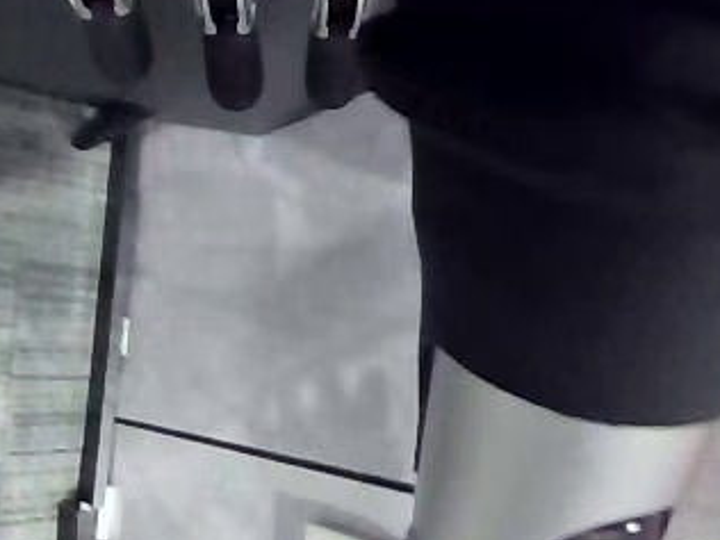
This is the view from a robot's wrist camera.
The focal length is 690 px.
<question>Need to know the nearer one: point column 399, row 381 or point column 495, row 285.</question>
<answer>Point column 495, row 285</answer>
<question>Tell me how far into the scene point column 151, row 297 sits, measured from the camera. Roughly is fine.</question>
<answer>Approximately 24 inches</answer>
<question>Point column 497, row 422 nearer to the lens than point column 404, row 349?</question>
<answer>Yes</answer>
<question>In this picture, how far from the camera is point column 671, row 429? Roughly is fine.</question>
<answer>Approximately 4 inches</answer>
